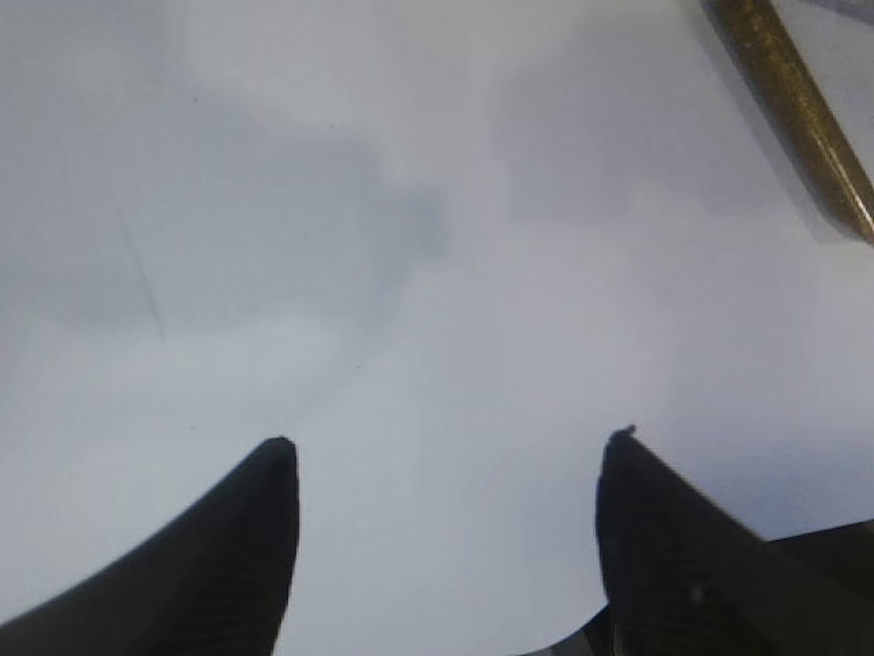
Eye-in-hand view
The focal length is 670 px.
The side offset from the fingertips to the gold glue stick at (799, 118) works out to 10.9 cm right.
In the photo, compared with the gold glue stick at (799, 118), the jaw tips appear lower.
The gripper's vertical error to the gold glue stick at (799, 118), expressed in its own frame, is 5.2 cm up.
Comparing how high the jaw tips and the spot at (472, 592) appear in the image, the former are higher.
